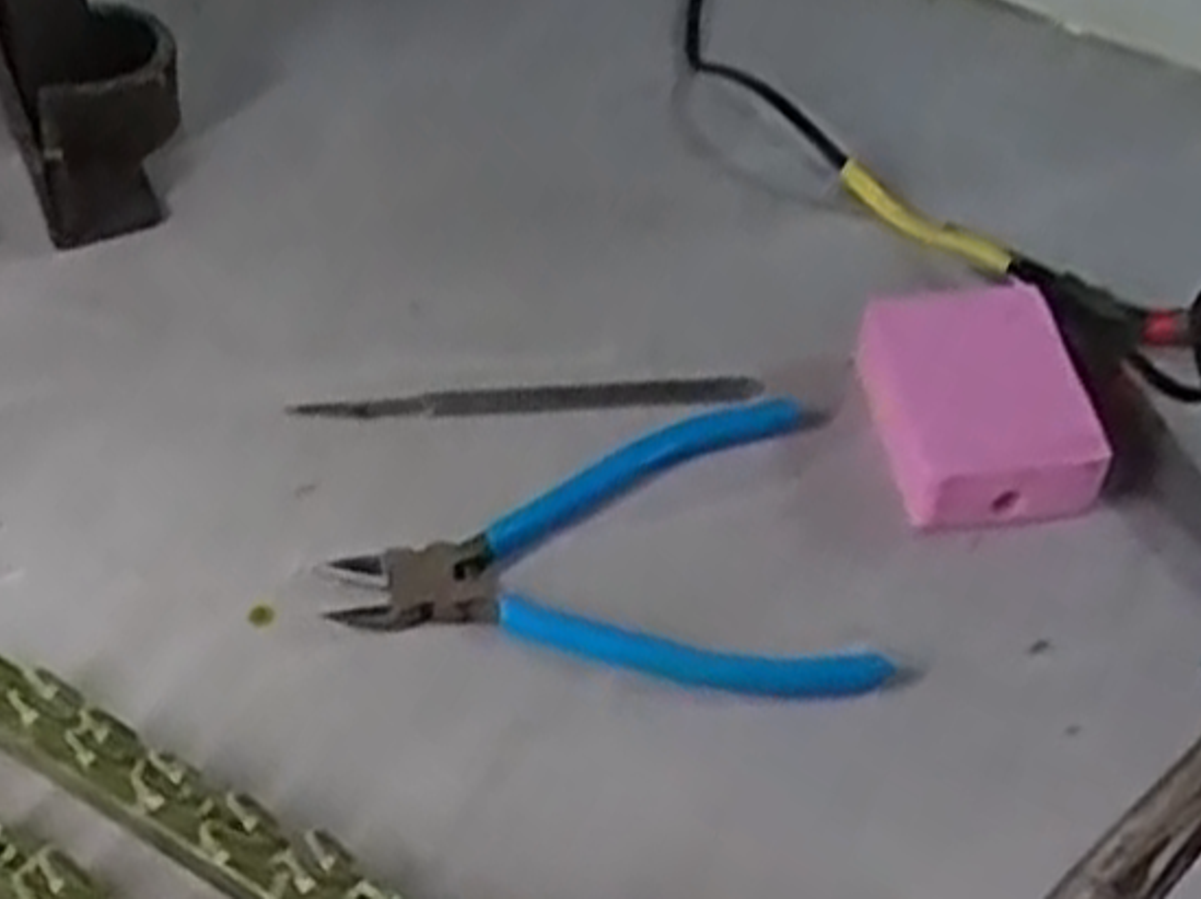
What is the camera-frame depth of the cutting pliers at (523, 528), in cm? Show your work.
Edges: (339, 577), (806, 411)
Actual size parallel to the image plane: about 14.3 cm
Size in the image = sqrt((806 - 339)^2 + (577 - 411)^2) = 496 px
Focal length: about 1690 px
Depth = focal length * actual size / size in the image = 1690 * 14.3 / 496 = 48.7 cm
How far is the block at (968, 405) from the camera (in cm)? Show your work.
Edges: (866, 402), (1093, 404)
Actual size parallel to the image plane: about 6.8 cm
Size in the image = sqrt((1093 - 866)^2 + (404 - 402)^2) = 227 px
Depth = focal length * actual size / size in the image = 1690 * 6.8 / 227 = 50.6 cm
